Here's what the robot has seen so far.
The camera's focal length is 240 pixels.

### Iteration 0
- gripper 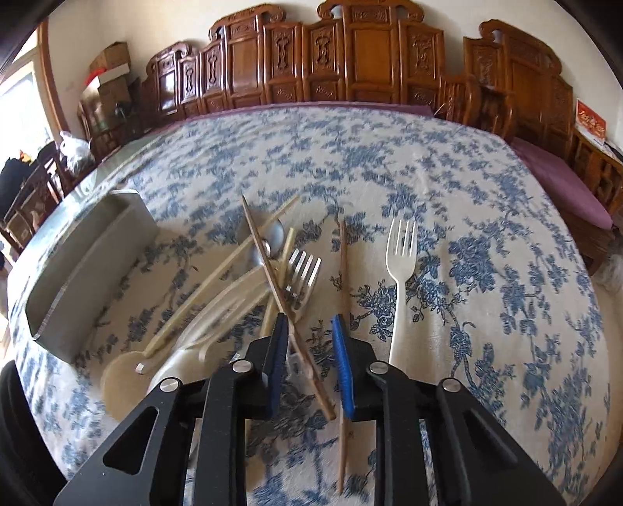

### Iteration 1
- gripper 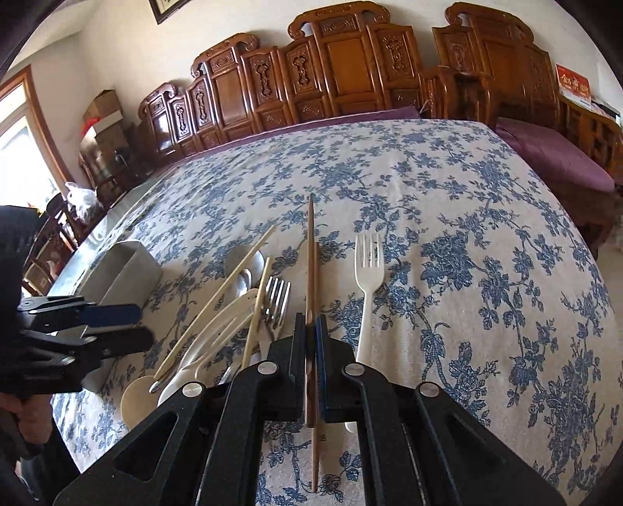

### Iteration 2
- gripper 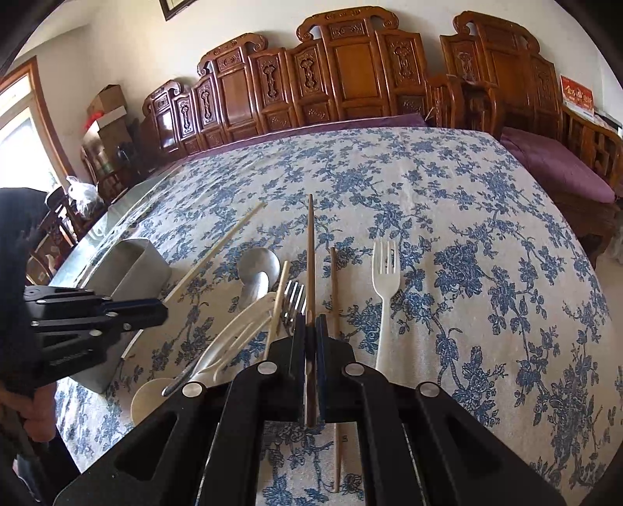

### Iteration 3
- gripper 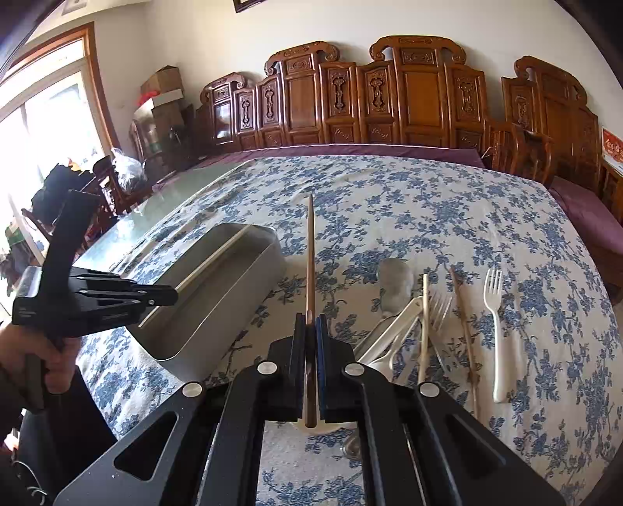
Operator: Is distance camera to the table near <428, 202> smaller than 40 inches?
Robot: yes
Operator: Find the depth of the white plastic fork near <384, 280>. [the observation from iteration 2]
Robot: 7.7 inches
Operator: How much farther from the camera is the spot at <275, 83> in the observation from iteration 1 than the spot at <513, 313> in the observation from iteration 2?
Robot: 34.3 inches
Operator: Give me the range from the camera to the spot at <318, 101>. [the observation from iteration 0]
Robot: 39.9 inches
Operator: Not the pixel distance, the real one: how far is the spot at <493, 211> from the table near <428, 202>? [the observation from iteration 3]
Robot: 5.3 inches
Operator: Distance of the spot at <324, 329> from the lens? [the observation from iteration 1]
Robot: 4.2 inches
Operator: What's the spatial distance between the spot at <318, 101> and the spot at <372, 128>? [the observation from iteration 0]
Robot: 33.3 inches
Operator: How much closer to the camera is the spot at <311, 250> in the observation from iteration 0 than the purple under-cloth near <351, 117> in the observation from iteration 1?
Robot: 29.0 inches
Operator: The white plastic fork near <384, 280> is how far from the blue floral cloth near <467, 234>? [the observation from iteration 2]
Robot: 4.4 inches
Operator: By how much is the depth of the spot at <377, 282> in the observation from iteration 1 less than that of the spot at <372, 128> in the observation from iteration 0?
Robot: 7.9 inches
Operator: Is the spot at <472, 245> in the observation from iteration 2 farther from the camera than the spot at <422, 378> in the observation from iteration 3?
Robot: yes
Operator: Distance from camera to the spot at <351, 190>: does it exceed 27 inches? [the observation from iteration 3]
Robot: no
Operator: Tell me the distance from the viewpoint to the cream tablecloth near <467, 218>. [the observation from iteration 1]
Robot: 8.1 inches
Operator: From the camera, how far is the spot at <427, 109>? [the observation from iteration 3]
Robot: 36.4 inches
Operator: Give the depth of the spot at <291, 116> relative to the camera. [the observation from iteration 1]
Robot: 43.5 inches
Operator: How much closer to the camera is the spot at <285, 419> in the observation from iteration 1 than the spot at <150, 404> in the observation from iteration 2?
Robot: 2.7 inches
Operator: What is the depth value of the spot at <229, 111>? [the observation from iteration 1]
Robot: 46.3 inches
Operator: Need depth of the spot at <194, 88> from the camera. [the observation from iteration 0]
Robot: 44.6 inches
